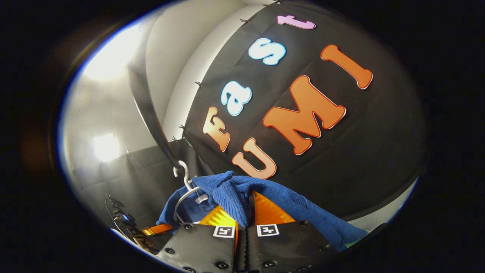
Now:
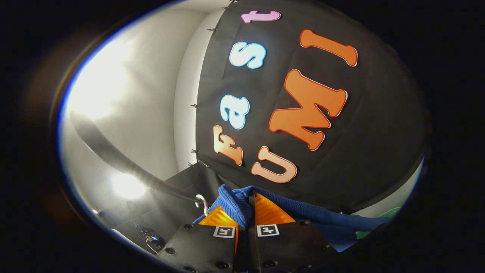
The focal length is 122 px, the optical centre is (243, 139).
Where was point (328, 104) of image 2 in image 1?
[325, 115]
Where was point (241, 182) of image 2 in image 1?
[218, 169]
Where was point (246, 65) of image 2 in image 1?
[262, 60]
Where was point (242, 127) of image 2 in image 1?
[237, 115]
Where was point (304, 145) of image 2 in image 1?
[290, 147]
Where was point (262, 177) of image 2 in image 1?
[241, 169]
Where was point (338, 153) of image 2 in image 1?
[319, 163]
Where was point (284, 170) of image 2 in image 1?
[264, 167]
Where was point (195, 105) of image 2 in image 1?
[199, 83]
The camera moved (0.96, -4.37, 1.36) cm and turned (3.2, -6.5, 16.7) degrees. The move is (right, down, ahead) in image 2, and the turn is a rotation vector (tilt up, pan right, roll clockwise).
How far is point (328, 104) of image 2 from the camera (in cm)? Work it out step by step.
In image 1: (325, 115)
Lens distortion: too large to triangulate
Depth ≈ 46.1 cm
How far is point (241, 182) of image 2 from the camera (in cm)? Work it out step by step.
In image 1: (218, 169)
Lens distortion: too large to triangulate
Depth ≈ 98.0 cm
